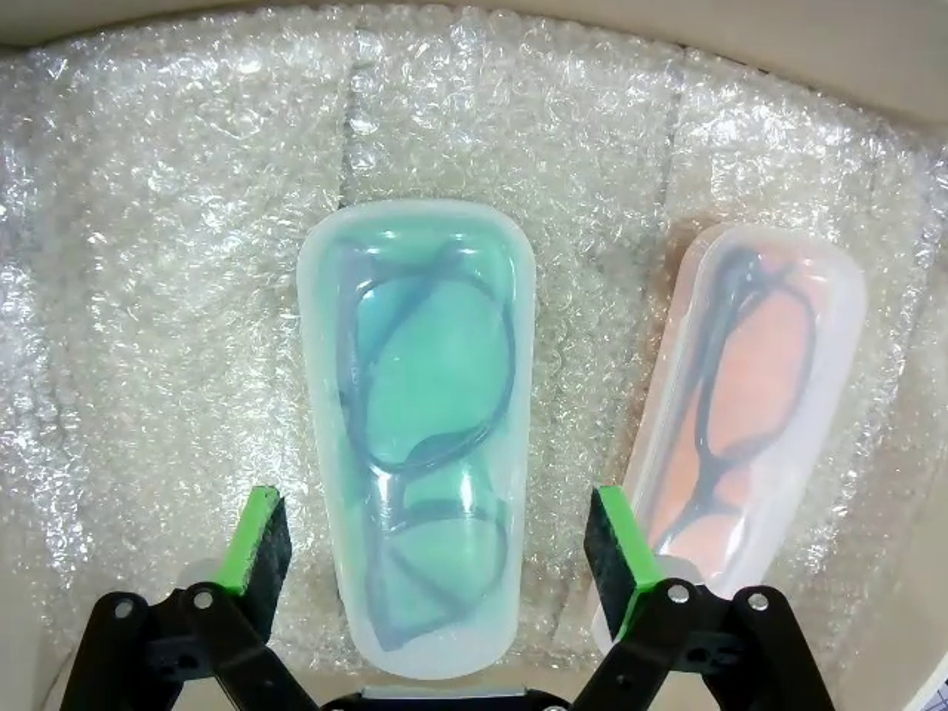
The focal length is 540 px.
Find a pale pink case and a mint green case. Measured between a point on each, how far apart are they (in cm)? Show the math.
Pale pink case: at (748, 384), depth ~ 14.0 cm
Mint green case: at (422, 431), depth ~ 14.6 cm
Offset in the image plane ~ 9.4 cm
Depth offset = 14.6 - 14.0 = 0.6 cm
Straight-line distance = sqrt(offset in the image plane**2 + depth offset**2) = sqrt(9.4**2 + 0.6**2) = 9.4 cm
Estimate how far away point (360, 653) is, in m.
0.188
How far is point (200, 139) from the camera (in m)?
0.128
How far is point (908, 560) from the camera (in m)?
0.147
